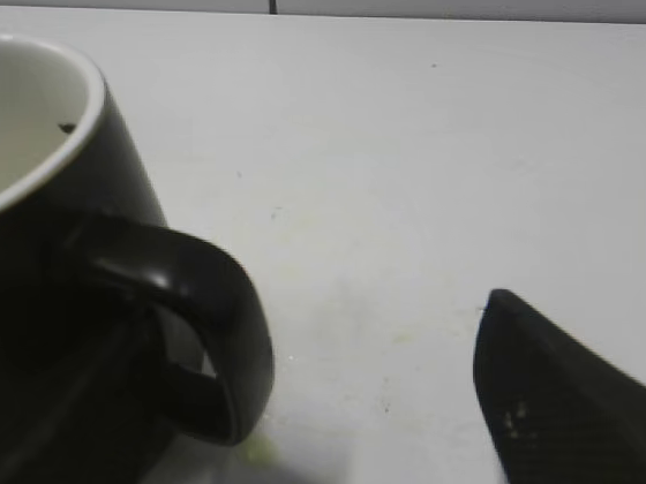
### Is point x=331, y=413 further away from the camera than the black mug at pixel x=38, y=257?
Yes

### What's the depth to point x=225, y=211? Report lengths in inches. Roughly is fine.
I'd estimate 8 inches.

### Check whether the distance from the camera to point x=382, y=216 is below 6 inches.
No

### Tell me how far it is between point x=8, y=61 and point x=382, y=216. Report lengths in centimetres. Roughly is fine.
roughly 12 centimetres

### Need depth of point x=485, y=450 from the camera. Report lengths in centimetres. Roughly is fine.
It's roughly 14 centimetres from the lens.

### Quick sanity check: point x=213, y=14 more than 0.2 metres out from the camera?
Yes

